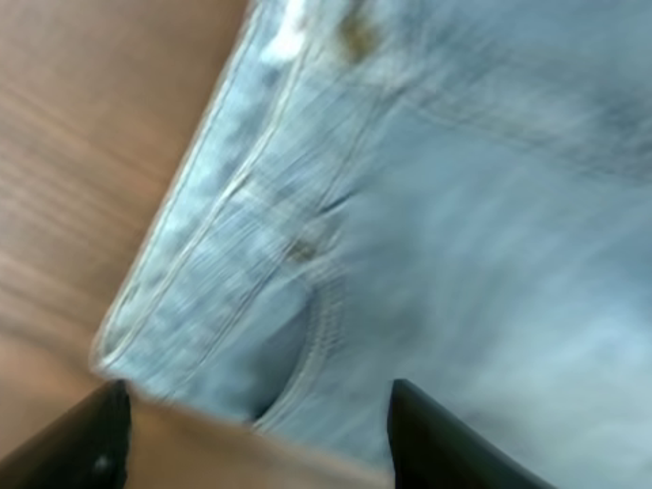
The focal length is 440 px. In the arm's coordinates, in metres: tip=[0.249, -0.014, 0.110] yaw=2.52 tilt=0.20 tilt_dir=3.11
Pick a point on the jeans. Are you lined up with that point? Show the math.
Jeans: pixel (423, 230)
Going straight down, the gripper lands at: (217, 229)
Error right in the image ≈ 0.107 m
Error up in the image ≈ -0.005 m
Image right, in the arm's axes = (cos(yaw), sin(yaw)) = (cos(2.52), sin(2.52)) = (-0.813, 0.582)
Image up, in the arm's axes = (-sin(yaw), cos(yaw)) = (-0.582, -0.813)
Move = error right * image right + error up * image up = 0.107 * (-0.813, 0.582) + (-0.005) * (-0.582, -0.813) = (-0.084, 0.066) m
New position = tip + move = (0.249, -0.014) + (-0.084, 0.066) = (0.165, 0.052) m
Length of the move = sqrt((-0.084)^2 + 0.066^2) = 0.107 m
Lined up (within 0.02 m)? 0.107 >= 0.02, so no
